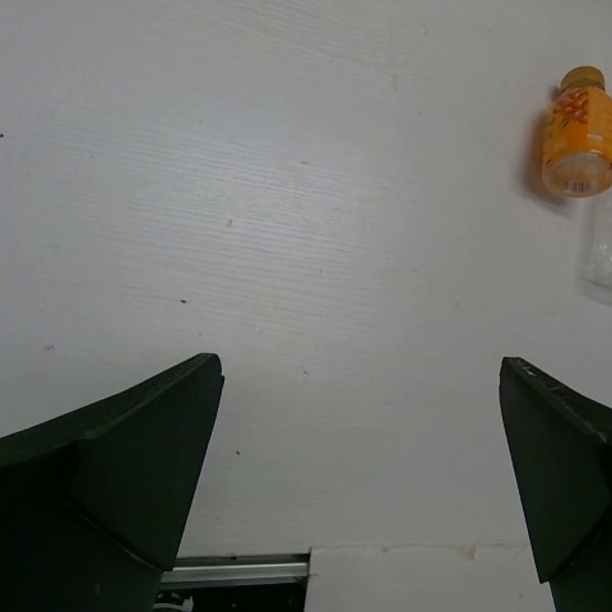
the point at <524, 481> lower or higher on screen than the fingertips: Lower.
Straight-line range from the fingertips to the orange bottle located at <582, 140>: 34.9 cm.
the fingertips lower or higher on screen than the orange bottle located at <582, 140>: Lower.
